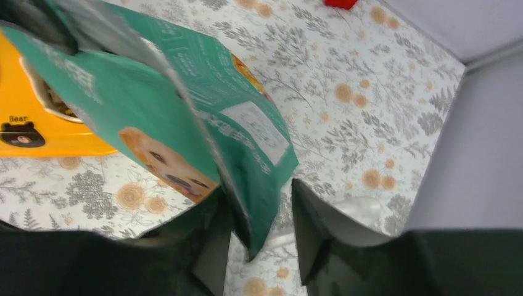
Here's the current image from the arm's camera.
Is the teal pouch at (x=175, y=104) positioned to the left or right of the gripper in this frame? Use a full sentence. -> With the gripper as reference, the teal pouch at (x=175, y=104) sits to the left.
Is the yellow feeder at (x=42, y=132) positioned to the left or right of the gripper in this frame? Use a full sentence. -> With the gripper as reference, the yellow feeder at (x=42, y=132) sits to the left.
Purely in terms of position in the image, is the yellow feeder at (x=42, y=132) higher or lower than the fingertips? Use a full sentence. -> In the image, the yellow feeder at (x=42, y=132) appears higher than the fingertips.
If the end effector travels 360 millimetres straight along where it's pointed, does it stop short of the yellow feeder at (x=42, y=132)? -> no
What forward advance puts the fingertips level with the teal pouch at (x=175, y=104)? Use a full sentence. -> Moving straight along its axis, the tool tip reaches the level of the teal pouch at (x=175, y=104) after 23 millimetres.
